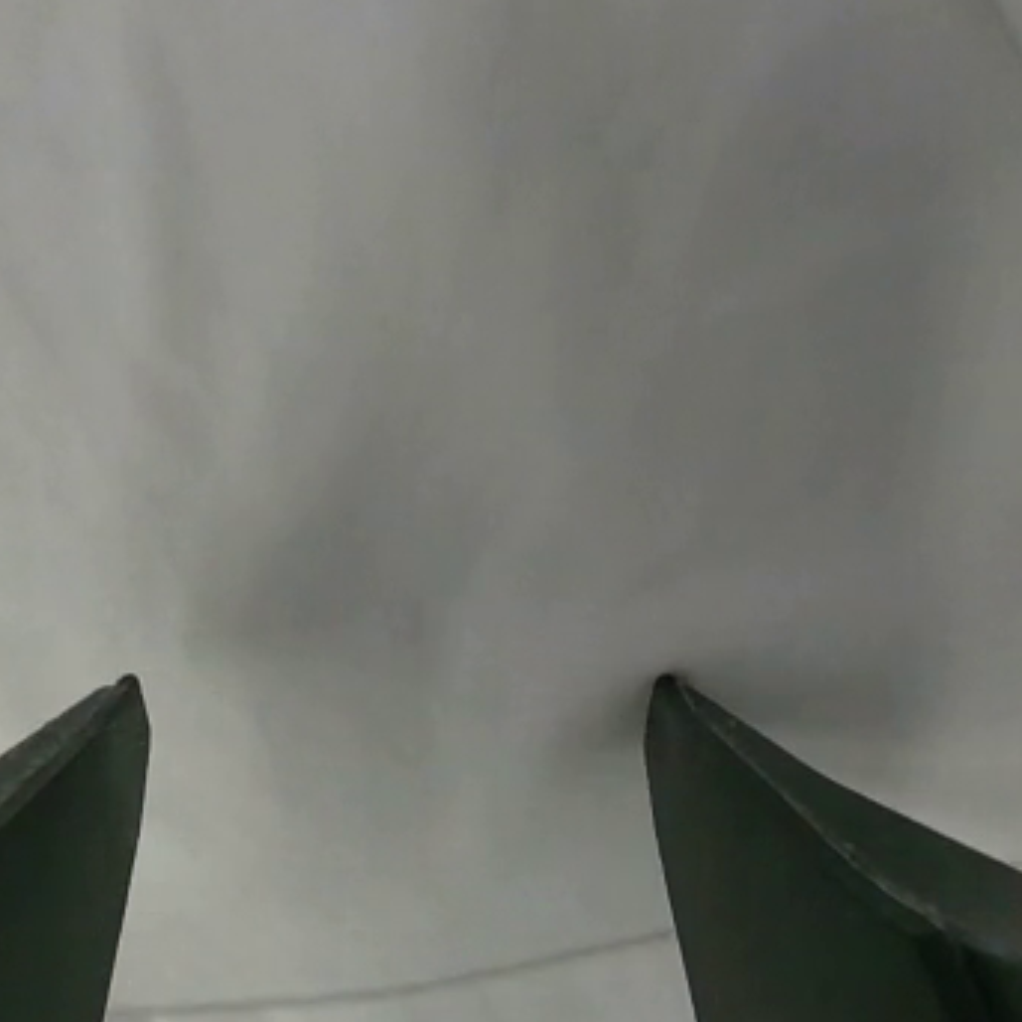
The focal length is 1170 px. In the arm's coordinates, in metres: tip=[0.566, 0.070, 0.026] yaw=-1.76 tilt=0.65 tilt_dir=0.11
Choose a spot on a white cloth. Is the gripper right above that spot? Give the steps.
White cloth: at (359, 284)
Spot straight below the gripper: (410, 688)
Error right in the picture ≈ -0.006 m
Error up in the picture ≈ 0.054 m
Picture right, in the arm's axes = (cos(yaw), sin(yaw)) = (cos(-1.76), sin(-1.76)) = (-0.188, -0.982)
Picture up, in the arm's axes = (-sin(yaw), cos(yaw)) = (0.982, -0.188)
Move = error right × picture right + error up × picture up = -0.006 × (-0.188, -0.982) + 0.054 × (0.982, -0.188) = (0.054, -0.004) m
Goal = tip + move = (0.566, 0.070) + (0.054, -0.004) = (0.620, 0.066) m
Distance to move = √(0.054² + (-0.004)²) = 0.054 m
Lined up (within 0.02 m)? 0.054 ≥ 0.02, so no
